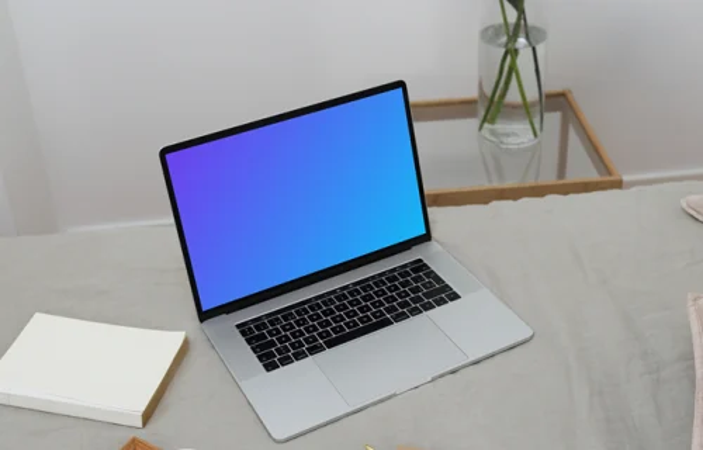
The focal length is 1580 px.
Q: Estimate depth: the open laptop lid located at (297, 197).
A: roughly 208cm
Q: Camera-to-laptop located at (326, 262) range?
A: roughly 210cm
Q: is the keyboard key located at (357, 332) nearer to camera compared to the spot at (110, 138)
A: yes
